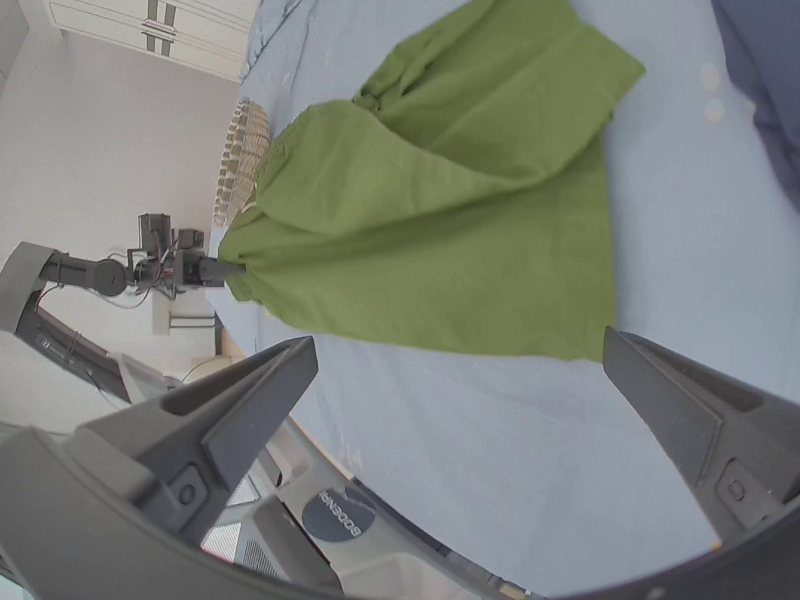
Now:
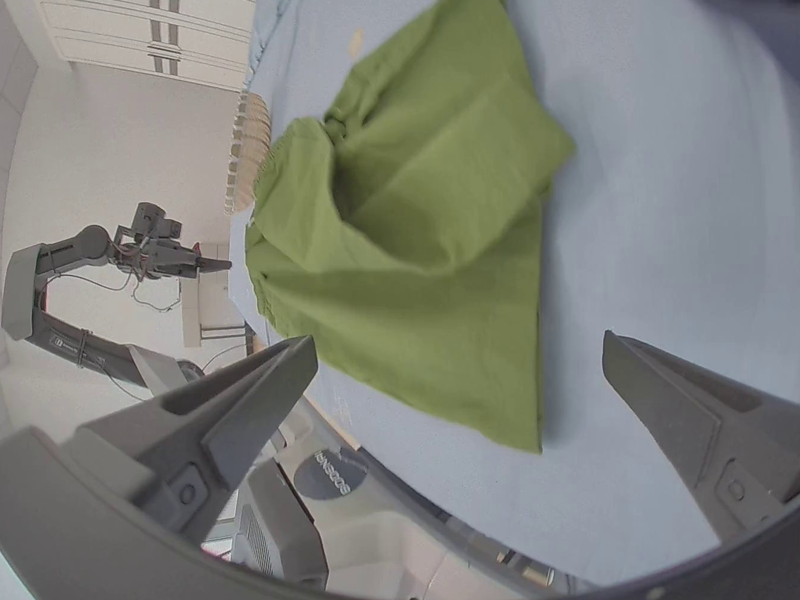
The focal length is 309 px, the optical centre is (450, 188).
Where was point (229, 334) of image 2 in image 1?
[199, 324]
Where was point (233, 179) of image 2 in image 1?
[227, 195]
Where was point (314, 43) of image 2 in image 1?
[330, 65]
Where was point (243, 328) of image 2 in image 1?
[213, 319]
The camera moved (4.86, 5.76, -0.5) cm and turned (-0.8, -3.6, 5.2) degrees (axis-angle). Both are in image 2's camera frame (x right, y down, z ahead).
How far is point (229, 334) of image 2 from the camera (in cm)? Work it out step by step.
In image 1: (199, 324)
Lens distortion: too large to triangulate
Depth by eye ≈ 262.2 cm
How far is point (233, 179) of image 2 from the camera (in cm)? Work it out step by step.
In image 1: (227, 195)
Lens distortion: too large to triangulate
Depth by eye ≈ 51.5 cm
